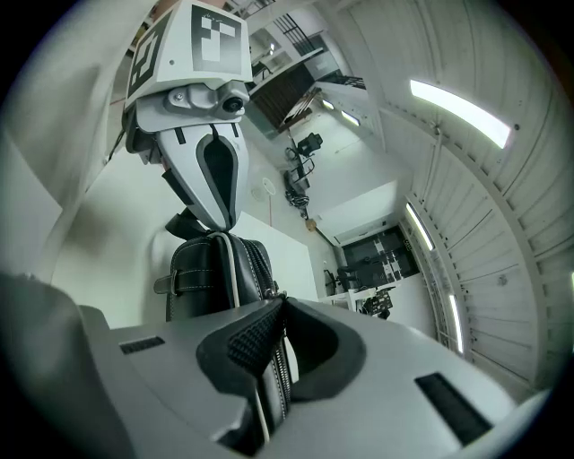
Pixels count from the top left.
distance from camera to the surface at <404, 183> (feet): 8.6
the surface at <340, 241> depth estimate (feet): 15.7
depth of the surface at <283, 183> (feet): 10.6
